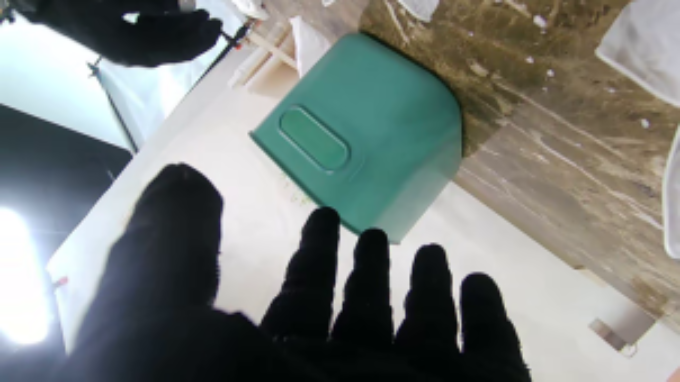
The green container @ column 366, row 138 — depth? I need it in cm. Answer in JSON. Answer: {"result_cm": 24.1}
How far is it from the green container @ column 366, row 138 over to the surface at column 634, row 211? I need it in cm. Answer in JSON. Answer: {"result_cm": 19.6}
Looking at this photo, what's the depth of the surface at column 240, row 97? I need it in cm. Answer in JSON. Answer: {"result_cm": 96.7}
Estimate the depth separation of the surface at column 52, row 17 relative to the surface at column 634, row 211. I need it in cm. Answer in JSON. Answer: {"result_cm": 3.8}
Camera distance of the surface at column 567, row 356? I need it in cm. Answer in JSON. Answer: {"result_cm": 43.4}
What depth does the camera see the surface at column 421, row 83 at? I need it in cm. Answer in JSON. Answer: {"result_cm": 24.4}
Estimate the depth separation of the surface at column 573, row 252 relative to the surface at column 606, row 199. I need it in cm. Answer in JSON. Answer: {"result_cm": 16.9}
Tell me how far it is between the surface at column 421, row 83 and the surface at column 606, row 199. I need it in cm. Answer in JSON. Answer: {"result_cm": 16.4}
